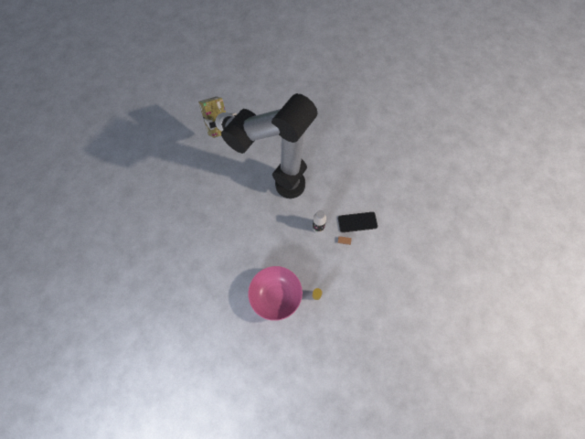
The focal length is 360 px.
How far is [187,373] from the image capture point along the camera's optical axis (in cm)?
125.3

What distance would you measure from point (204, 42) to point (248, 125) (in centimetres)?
99.2

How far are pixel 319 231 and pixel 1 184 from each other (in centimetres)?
138.4

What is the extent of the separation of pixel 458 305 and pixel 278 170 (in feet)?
2.75

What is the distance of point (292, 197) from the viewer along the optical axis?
1474 mm

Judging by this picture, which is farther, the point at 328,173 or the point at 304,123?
the point at 328,173

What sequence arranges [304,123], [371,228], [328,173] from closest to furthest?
1. [304,123]
2. [371,228]
3. [328,173]

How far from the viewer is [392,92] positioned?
1.68m

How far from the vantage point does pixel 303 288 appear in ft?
4.45

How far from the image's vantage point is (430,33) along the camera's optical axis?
1.82 metres

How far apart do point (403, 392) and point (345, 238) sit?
1.898 ft

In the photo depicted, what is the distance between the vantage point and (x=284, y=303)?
1.33 metres

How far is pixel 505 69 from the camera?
5.659 feet

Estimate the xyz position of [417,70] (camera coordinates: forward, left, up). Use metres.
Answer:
(1.729, -0.605, 0.720)

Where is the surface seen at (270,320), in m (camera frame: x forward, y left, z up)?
(1.314, 0.083, -0.372)

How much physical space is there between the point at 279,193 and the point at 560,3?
1.84 m

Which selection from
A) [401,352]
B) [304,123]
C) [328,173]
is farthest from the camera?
[328,173]

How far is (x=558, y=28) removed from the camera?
1.81 meters

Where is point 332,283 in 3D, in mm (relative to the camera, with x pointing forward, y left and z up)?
(1360, -152, -246)

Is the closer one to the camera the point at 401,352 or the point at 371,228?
the point at 401,352

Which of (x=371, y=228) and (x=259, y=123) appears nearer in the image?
(x=259, y=123)

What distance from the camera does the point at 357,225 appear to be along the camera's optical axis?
4.711 ft

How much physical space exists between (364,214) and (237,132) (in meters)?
0.63
